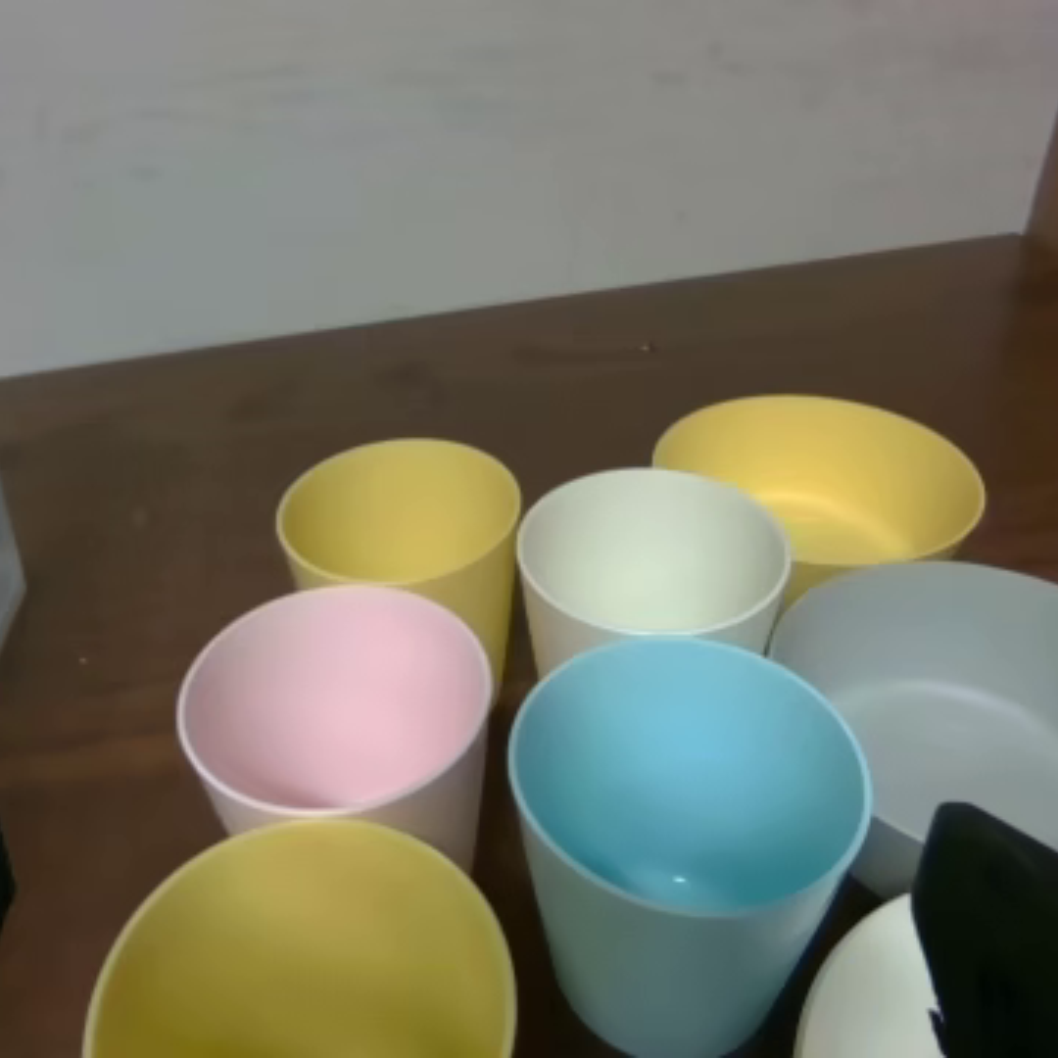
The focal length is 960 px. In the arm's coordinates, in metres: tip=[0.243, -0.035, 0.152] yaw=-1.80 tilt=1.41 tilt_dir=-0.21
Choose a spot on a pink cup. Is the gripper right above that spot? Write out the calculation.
Pink cup: pixel (342, 686)
Going straight down, the gripper lands: below the picture
Offset right in the picture ≈ -0.044 m
Offset up in the picture ≈ 0.144 m
Picture right, in the arm's axes = (cos(yaw), sin(yaw)) = (cos(-1.80), sin(-1.80)) = (-0.227, -0.974)
Picture up, in the arm's axes = (-sin(yaw), cos(yaw)) = (0.974, -0.227)
Move = offset right · picture right + offset up · picture up = -0.044 · (-0.227, -0.974) + 0.144 · (0.974, -0.227) = (0.150, 0.010) m
Goal = tip + move = (0.243, -0.035) + (0.150, 0.010) = (0.393, -0.025) m
Length of the move = √(0.150² + 0.010²) = 0.150 m
Lined up (within 0.02 m)? 0.150 ≥ 0.02, so no
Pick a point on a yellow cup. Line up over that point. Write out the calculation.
Yellow cup: pixel (315, 944)
Going straight down, the gripper lands: below the picture
Offset right in the picture ≈ -0.042 m
Offset up in the picture ≈ 0.064 m
Picture right, in the arm's axes = (cos(yaw), sin(yaw)) = (cos(-1.80), sin(-1.80)) = (-0.227, -0.974)
Picture up, in the arm's axes = (-sin(yaw), cos(yaw)) = (0.974, -0.227)
Move = offset right · picture right + offset up · picture up = -0.042 · (-0.227, -0.974) + 0.064 · (0.974, -0.227) = (0.072, 0.026) m
Goal = tip + move = (0.243, -0.035) + (0.072, 0.026) = (0.315, -0.009) m
Length of the move = √(0.072² + 0.026²) = 0.077 m
Lined up already (within 0.02 m)? 0.077 ≥ 0.02, so no
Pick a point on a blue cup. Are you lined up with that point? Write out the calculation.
Blue cup: pixel (686, 765)
Going straight down, the gripper lands: below the picture
Offset right in the picture ≈ 0.049 m
Offset up in the picture ≈ 0.115 m
Picture right, in the arm's axes = (cos(yaw), sin(yaw)) = (cos(-1.80), sin(-1.80)) = (-0.227, -0.974)
Picture up, in the arm's axes = (-sin(yaw), cos(yaw)) = (0.974, -0.227)
Move = offset right · picture right + offset up · picture up = 0.049 · (-0.227, -0.974) + 0.115 · (0.974, -0.227) = (0.101, -0.074) m
Goal = tip + move = (0.243, -0.035) + (0.101, -0.074) = (0.344, -0.109) m
Length of the move = √(0.101² + (-0.074)²) = 0.125 m
Lined up (within 0.02 m)? 0.125 ≥ 0.02, so no
